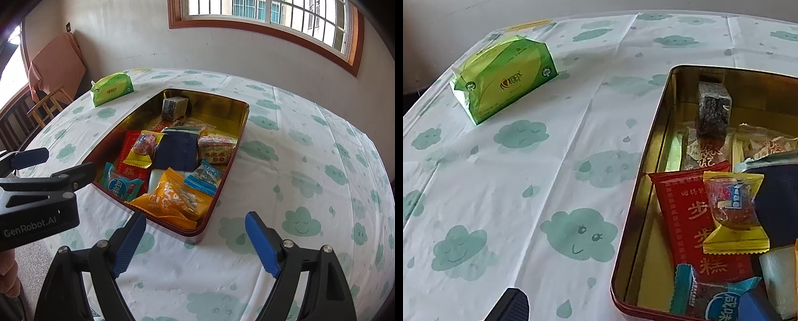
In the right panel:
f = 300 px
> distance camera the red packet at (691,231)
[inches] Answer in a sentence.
The range from the camera to the red packet at (691,231) is 7.2 inches.
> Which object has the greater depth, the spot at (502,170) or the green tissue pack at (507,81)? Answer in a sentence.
For the spot at (502,170) versus the green tissue pack at (507,81), the deeper object is the green tissue pack at (507,81).
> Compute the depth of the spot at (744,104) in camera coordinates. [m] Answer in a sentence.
In this image, the depth of the spot at (744,104) is roughly 0.283 meters.
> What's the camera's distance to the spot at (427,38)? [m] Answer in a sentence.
In camera coordinates, the spot at (427,38) has a depth of 1.534 meters.
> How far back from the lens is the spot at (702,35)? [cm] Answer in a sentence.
Along the camera's viewing axis, the spot at (702,35) is 43.1 centimeters out.
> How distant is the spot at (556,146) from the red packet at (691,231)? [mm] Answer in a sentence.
A straight line from the red packet at (691,231) to the spot at (556,146) would be 173 millimeters long.
